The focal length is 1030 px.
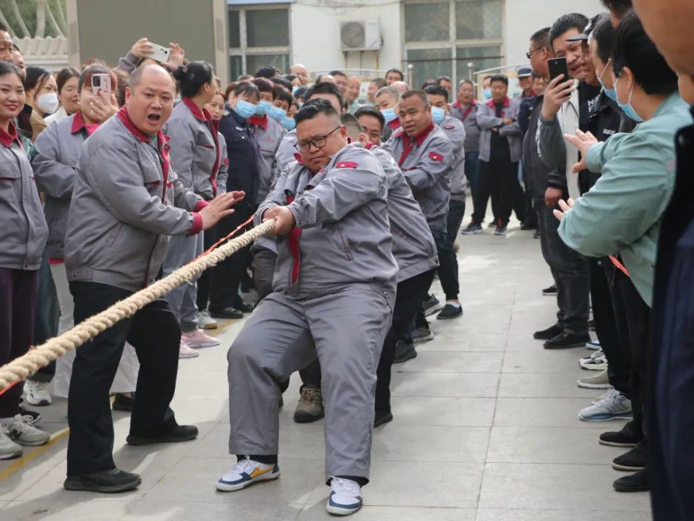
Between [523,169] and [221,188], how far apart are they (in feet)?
7.41

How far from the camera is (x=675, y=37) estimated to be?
1552 mm

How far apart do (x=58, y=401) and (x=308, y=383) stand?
1.44m

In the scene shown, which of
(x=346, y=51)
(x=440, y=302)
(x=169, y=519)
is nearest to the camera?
(x=169, y=519)

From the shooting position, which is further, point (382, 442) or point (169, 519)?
point (382, 442)

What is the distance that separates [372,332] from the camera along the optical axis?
446 cm

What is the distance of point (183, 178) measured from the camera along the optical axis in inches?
282

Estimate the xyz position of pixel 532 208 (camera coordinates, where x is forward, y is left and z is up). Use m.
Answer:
(12.65, -2.28, 0.63)

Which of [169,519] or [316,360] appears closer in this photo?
[169,519]

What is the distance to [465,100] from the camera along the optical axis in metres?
13.6

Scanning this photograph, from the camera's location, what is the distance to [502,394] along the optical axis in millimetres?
5720

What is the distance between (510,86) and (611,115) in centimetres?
1303

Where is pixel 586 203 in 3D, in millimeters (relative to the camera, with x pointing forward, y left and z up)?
(3503, -815, 193)

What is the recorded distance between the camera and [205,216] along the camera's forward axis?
4557mm

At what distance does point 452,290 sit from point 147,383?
3466mm

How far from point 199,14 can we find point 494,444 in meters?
9.48

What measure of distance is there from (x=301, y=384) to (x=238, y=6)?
16468mm

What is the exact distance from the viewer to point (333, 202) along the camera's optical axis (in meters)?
4.46

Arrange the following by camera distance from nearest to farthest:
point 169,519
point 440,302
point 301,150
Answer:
point 169,519
point 301,150
point 440,302

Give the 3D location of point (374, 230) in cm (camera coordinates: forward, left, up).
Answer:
(466, -12, 14)

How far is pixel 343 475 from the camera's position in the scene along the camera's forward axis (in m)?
4.15

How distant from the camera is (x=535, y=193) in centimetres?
678
